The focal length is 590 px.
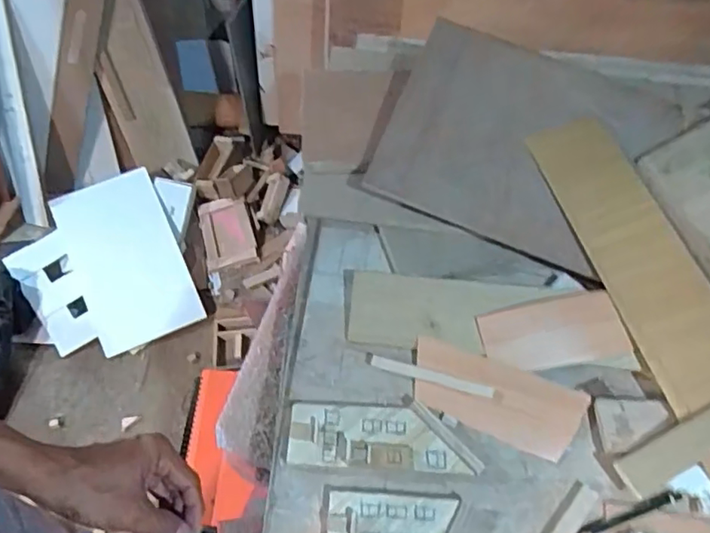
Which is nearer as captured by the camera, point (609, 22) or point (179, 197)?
point (609, 22)

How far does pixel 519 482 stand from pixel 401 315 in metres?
0.22

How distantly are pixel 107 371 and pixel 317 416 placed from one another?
40.01 inches

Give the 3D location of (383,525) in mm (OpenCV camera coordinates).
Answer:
(28, 259, 584)

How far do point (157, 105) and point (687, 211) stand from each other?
1.36m

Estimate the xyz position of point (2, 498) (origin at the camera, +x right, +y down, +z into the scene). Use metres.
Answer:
(-0.331, 0.218, 0.531)

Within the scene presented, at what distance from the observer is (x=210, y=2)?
1717mm

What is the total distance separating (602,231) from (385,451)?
36.4 centimetres

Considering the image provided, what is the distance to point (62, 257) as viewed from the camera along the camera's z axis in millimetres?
1528

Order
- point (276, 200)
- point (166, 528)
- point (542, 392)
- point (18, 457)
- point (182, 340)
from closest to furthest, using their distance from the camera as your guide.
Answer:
point (18, 457)
point (166, 528)
point (542, 392)
point (182, 340)
point (276, 200)

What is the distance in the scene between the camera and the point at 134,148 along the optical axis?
1675mm

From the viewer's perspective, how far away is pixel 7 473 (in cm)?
40.1

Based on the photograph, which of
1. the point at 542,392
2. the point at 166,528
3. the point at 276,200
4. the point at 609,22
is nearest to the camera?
the point at 166,528

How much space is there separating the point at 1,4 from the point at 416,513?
1628mm

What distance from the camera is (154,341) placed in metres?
1.48

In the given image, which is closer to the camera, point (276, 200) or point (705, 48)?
point (705, 48)

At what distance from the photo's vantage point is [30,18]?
5.011ft

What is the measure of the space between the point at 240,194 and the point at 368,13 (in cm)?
57.9

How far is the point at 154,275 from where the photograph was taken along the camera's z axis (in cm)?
152.0

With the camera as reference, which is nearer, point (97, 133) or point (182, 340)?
point (182, 340)

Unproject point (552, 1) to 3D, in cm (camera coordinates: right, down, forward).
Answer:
(42.0, -56.5, 131.3)

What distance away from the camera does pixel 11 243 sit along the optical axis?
1552 millimetres

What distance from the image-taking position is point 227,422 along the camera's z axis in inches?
28.91
